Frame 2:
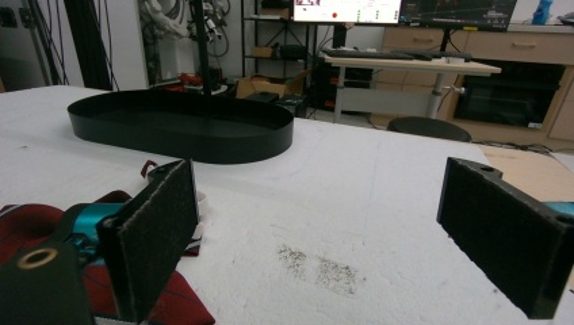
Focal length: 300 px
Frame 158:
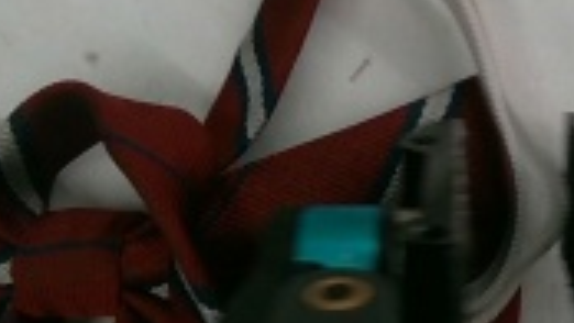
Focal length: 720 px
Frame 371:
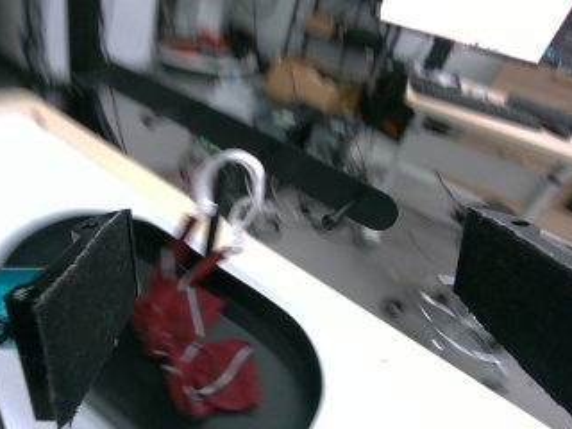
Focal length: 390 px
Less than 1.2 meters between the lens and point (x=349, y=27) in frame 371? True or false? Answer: False
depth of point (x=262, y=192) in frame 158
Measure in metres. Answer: 0.09 meters
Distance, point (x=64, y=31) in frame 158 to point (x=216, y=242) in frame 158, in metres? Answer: 0.05 meters
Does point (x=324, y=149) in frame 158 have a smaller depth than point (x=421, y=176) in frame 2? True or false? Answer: True
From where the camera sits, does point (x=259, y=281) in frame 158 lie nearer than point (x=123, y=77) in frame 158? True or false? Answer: True
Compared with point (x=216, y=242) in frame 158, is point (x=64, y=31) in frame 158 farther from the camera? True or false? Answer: True
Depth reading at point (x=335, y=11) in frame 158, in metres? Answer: 0.12 meters
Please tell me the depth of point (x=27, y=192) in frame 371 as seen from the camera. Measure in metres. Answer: 0.42 meters
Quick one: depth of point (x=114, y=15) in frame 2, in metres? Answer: 2.06 meters
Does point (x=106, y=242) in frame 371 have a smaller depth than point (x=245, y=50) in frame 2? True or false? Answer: True
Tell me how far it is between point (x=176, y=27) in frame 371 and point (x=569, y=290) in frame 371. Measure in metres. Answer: 3.16 meters
